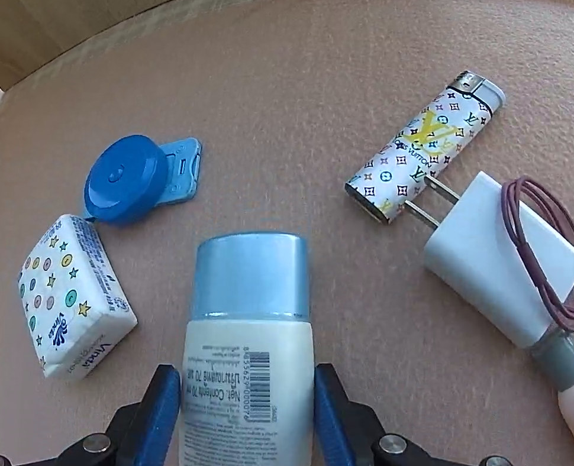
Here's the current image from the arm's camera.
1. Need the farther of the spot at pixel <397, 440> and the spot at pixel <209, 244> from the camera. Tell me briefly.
Probably the spot at pixel <209, 244>.
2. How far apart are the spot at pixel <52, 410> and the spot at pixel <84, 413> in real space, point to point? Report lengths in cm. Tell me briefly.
Estimated: 3.1cm.
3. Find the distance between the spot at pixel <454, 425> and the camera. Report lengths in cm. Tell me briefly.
Around 10.0cm.
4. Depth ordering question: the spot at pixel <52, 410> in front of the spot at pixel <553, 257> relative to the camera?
No
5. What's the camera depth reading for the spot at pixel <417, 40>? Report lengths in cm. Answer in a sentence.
That's 16.2cm.
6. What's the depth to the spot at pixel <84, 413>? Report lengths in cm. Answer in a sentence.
It's roughly 14.8cm from the lens.
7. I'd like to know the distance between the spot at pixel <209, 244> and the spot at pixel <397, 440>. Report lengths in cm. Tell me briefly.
About 8.7cm, straight-line.
